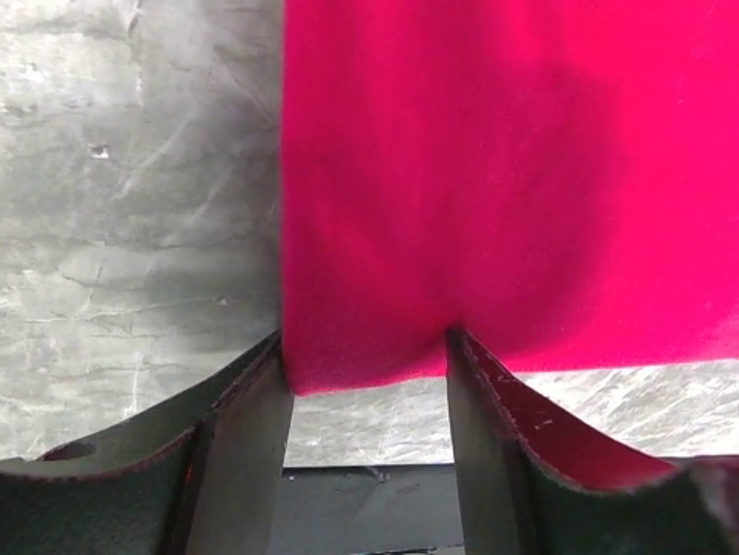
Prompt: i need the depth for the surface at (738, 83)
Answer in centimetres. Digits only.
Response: 11.2

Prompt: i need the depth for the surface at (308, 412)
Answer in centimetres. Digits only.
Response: 17.8

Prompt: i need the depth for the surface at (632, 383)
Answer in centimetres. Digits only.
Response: 20.0

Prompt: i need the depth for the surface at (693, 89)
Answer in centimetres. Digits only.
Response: 11.1

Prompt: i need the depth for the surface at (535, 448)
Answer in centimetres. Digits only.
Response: 7.5

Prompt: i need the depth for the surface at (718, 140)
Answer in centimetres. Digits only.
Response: 12.1

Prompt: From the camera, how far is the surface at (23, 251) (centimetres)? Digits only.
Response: 11.8

